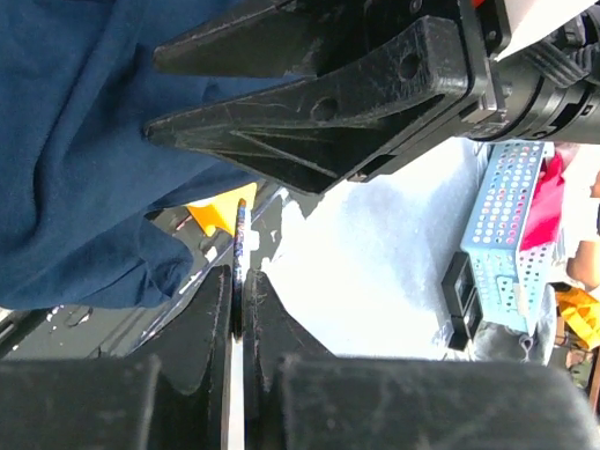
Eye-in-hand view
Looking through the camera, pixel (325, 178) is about 0.223 m away.
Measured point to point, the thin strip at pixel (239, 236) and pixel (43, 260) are 0.086 m apart.
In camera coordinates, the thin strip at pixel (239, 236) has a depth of 0.145 m.
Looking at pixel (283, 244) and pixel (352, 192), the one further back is pixel (352, 192).
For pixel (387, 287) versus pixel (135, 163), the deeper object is pixel (387, 287).
